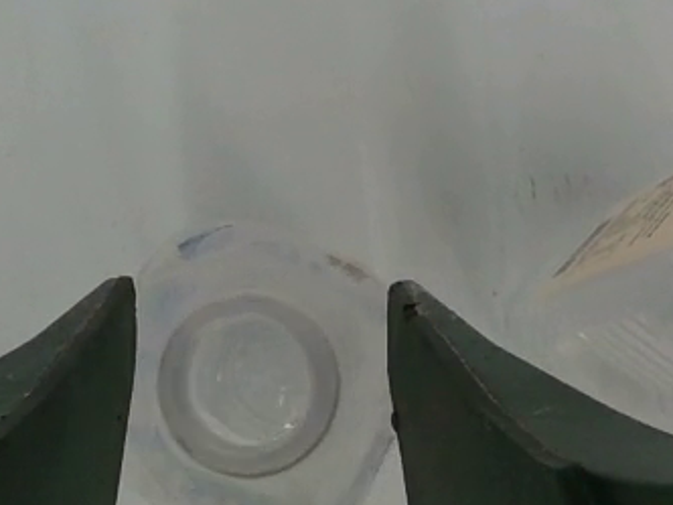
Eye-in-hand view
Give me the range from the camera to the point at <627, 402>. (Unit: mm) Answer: approx. 282 mm
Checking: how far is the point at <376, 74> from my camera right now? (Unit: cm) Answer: approx. 33.8 cm
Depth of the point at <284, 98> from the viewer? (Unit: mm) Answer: approx. 336 mm
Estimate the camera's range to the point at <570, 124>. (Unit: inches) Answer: approx. 13.3 in
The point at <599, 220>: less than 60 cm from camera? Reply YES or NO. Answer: YES
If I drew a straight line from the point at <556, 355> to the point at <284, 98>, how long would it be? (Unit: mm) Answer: approx. 150 mm
